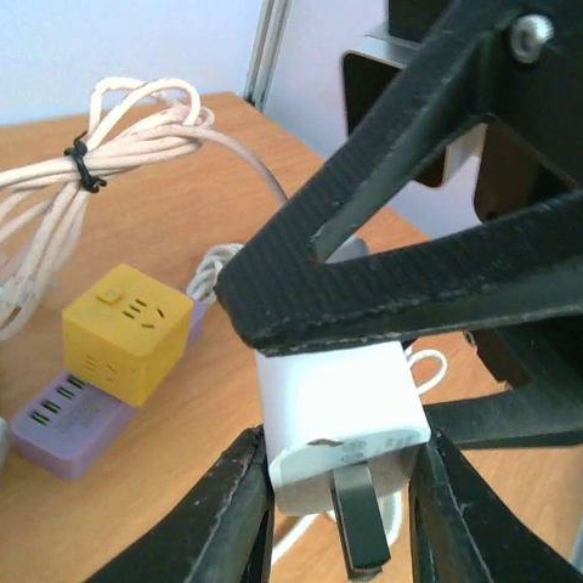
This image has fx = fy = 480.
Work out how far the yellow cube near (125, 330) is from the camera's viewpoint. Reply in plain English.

28.8 cm from the camera.

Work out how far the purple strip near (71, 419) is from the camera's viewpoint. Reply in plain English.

30.0 cm from the camera.

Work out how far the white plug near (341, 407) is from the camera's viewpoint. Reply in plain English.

7.8 cm from the camera.

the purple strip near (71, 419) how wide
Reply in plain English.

5.5 cm or so.

